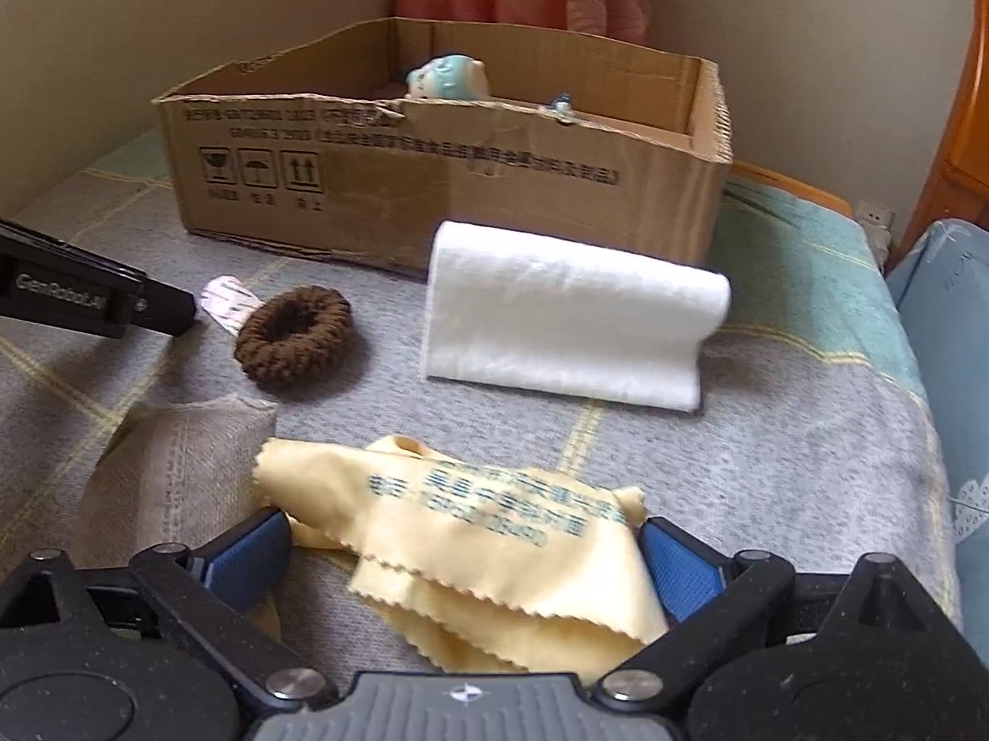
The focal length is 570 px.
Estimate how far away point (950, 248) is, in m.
0.627
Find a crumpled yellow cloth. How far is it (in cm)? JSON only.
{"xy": [485, 535], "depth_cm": 12.6}
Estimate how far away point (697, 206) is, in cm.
17.3
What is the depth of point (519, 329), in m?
0.185
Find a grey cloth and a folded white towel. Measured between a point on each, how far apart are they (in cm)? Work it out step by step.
Grey cloth: pixel (177, 465), depth ≈ 15.7 cm
Folded white towel: pixel (562, 319), depth ≈ 18.0 cm
Offset in the image plane ≈ 12.7 cm
Depth offset = 18.0 - 15.7 = 2.3 cm
Straight-line distance = √(offset in the image plane² + depth offset²) = √(12.7² + 2.3²) = 12.9 cm
